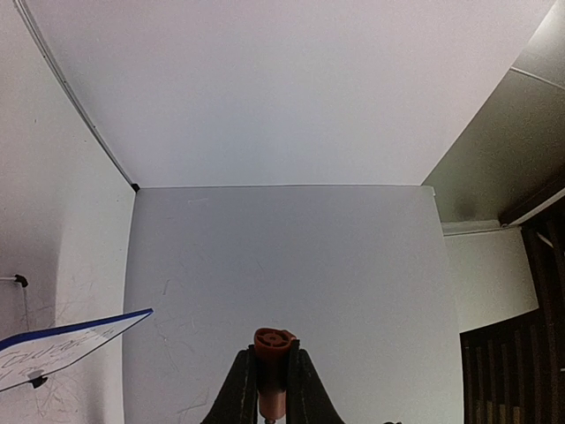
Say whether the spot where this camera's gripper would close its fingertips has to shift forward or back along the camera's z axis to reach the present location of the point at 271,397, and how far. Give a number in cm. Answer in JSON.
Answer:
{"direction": "back", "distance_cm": 2.7}

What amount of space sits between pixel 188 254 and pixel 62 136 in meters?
0.48

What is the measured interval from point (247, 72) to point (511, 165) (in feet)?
3.60

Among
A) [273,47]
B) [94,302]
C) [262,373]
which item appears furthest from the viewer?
[94,302]

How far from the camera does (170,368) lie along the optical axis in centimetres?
67.9

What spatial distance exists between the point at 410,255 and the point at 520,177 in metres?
0.76

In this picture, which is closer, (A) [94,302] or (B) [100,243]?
(A) [94,302]

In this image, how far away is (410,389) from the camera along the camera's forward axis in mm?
679

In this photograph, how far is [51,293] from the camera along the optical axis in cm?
40.5

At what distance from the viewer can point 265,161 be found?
807 mm

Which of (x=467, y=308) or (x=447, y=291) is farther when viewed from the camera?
(x=467, y=308)

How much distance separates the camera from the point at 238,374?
0.07 metres

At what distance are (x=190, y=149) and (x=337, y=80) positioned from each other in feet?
1.31

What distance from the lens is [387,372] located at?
2.302ft

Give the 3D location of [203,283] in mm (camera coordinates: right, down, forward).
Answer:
(-196, 210, 792)

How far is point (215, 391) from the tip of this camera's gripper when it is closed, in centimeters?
72.8

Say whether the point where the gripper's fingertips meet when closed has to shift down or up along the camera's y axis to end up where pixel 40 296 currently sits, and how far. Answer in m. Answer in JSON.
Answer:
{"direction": "down", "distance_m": 0.094}

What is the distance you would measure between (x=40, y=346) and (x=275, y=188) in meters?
0.80

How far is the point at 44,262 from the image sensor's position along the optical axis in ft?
1.30

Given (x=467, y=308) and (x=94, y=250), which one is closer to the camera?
(x=94, y=250)

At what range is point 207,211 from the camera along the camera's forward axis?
2.908ft

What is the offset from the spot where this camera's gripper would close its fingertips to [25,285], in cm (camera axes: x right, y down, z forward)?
(-37.3, 6.6, 23.7)

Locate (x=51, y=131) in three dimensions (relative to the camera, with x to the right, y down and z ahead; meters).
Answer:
(-0.392, -0.133, 0.416)

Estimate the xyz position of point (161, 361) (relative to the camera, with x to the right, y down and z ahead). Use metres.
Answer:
(-0.298, 0.409, 0.684)

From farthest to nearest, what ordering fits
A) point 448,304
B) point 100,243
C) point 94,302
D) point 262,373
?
point 448,304 → point 100,243 → point 94,302 → point 262,373

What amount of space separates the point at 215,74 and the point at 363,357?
0.77 meters

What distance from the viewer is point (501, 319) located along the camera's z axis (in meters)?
1.22
